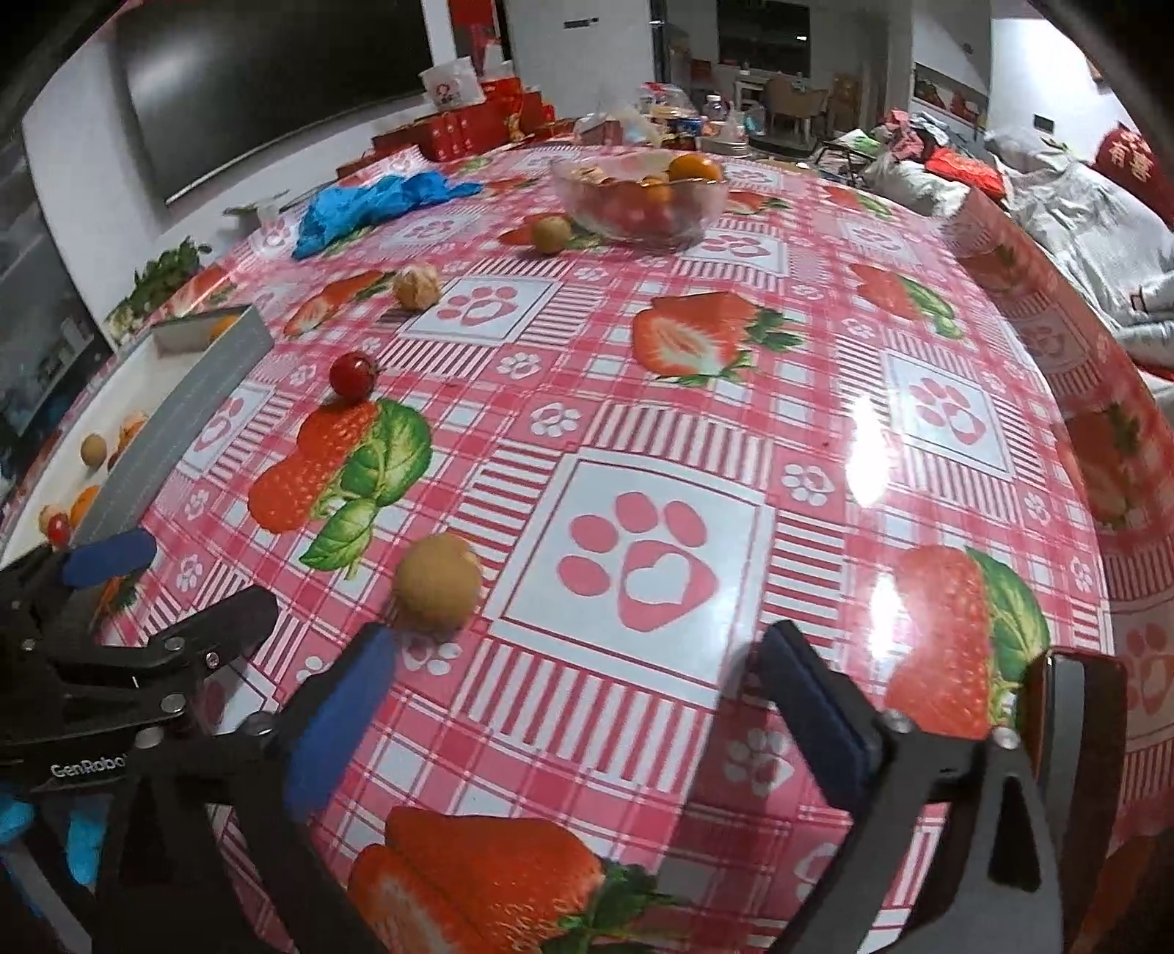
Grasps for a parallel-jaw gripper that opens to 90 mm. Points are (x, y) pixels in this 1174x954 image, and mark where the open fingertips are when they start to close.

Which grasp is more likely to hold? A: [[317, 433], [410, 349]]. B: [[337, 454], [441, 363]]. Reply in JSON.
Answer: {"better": "A", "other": "misses"}

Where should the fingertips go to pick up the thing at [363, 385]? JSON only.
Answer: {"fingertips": [[338, 431], [377, 349]]}

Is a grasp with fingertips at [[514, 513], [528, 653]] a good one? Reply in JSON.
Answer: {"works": false, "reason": "misses"}

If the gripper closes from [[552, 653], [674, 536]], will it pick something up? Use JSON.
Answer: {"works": false, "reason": "misses"}

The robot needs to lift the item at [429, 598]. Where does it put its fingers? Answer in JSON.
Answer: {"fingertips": [[383, 641], [508, 539]]}

